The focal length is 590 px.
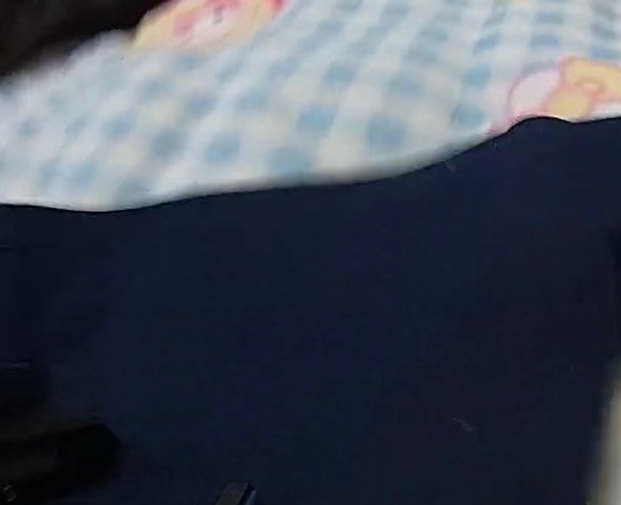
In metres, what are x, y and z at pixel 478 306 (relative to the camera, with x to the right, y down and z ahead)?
(0.037, 0.012, 0.127)

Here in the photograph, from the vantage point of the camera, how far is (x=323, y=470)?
0.388 feet

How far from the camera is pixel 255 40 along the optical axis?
0.971 ft

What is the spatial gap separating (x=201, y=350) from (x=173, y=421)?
2.1 cm

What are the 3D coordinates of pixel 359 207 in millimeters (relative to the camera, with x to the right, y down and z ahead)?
(14, -13, 167)

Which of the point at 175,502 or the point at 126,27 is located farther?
the point at 126,27

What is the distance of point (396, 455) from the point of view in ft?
0.38

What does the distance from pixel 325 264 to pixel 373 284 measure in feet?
0.05

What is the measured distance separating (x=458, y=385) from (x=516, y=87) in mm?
155

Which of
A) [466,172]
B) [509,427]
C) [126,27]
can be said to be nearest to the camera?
[509,427]

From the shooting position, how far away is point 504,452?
0.11 metres

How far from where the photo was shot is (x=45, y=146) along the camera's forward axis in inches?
10.35

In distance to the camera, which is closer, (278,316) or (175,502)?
(175,502)

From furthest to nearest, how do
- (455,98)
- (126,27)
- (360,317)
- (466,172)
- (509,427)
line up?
(126,27)
(455,98)
(466,172)
(360,317)
(509,427)

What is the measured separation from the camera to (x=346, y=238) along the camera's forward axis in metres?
0.16

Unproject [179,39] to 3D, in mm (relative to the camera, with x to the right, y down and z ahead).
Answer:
(-77, -122, 319)

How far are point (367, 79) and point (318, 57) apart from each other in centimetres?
3.5

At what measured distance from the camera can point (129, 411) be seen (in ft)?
0.48

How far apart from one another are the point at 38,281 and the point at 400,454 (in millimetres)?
134

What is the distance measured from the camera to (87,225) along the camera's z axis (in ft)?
0.64

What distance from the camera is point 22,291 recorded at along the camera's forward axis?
18.2cm

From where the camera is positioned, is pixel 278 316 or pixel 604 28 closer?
pixel 278 316

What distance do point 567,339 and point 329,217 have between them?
77 millimetres
